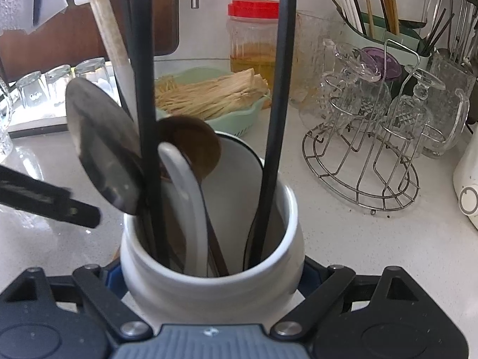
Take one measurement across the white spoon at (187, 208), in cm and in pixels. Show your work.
Physical span ≈ 1.1 cm
Endpoints: (173, 212), (204, 204)
Span in pixels = sqrt((204 - 173)^2 + (212 - 204)^2) = 32 px
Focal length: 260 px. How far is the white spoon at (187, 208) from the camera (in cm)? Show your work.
Depth = focal length * physical span / span in pixels = 260 * 1.1 / 32 = 8.9 cm
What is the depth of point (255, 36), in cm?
32.5
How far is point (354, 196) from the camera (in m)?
0.264
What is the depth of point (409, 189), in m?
0.265
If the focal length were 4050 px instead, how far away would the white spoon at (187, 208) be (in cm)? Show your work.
Depth = focal length * physical span / span in pixels = 4050 * 1.1 / 32 = 139.2 cm
